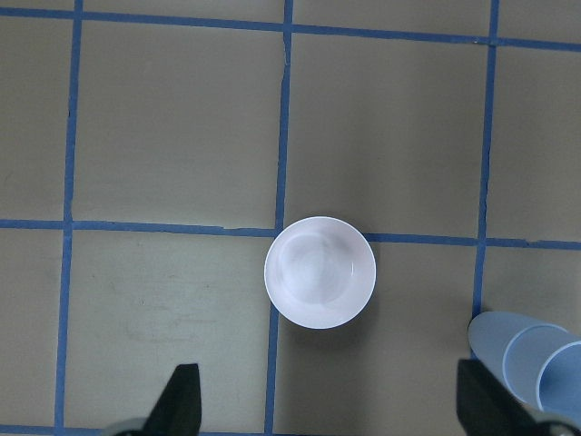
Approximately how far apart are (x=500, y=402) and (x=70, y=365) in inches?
19.64

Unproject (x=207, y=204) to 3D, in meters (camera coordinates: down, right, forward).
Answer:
(-0.014, -0.101, 0.489)

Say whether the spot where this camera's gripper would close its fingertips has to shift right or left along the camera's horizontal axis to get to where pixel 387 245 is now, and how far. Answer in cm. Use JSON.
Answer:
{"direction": "right", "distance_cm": 9.8}

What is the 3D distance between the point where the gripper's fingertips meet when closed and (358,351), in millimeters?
356

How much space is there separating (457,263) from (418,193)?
97 millimetres

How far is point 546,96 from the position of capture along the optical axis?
503mm

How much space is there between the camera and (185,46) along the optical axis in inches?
19.18

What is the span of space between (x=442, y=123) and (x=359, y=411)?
1.163 feet

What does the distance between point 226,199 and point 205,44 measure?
18.1cm

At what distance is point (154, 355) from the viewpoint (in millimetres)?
487

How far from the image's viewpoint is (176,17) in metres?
0.486

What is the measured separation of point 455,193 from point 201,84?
326 mm

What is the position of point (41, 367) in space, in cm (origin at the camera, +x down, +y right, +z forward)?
(17.3, -29.2, 48.2)

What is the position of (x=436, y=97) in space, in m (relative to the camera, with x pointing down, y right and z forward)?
(-0.142, 0.168, 0.499)

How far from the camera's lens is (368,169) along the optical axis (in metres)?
0.496

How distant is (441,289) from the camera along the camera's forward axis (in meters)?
0.500

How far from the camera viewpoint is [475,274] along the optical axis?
50.1 centimetres

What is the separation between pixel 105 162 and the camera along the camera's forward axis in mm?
484

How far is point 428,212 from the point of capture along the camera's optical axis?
49.9 centimetres

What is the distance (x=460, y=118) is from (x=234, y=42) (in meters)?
0.281

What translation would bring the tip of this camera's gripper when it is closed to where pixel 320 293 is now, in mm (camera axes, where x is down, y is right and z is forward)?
(31, 19, 332)

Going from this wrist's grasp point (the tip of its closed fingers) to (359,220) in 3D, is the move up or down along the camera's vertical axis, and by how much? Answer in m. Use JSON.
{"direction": "up", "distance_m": 0.055}
